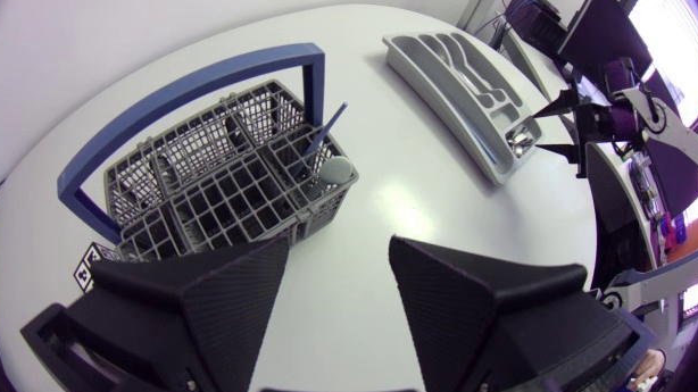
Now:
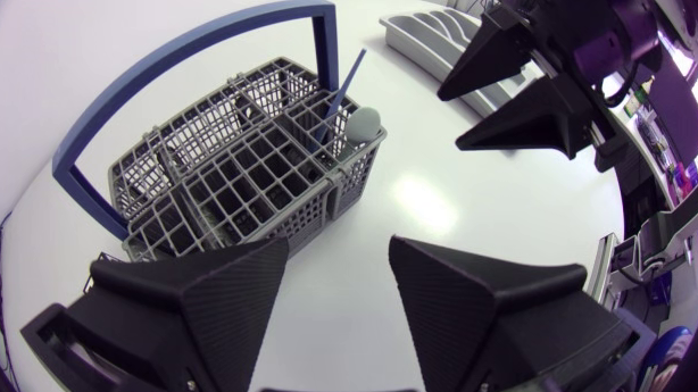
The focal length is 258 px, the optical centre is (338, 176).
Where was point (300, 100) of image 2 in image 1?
[285, 132]
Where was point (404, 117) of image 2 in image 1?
[388, 144]
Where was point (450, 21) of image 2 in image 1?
[455, 46]
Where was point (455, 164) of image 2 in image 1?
[429, 197]
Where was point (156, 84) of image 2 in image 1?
[156, 74]
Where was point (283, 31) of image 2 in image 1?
[287, 35]
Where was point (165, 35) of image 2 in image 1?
[170, 25]
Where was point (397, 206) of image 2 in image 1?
[366, 232]
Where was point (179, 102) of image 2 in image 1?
hidden
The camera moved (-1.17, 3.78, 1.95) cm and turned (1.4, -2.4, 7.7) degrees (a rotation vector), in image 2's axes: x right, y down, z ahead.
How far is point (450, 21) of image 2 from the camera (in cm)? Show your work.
Match in image 1: (455, 46)
Lens distortion: too large to triangulate
Estimated depth ~ 50.6 cm
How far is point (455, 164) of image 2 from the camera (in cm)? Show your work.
Match in image 1: (429, 197)
Lens distortion: too large to triangulate
Estimated depth ~ 34.3 cm
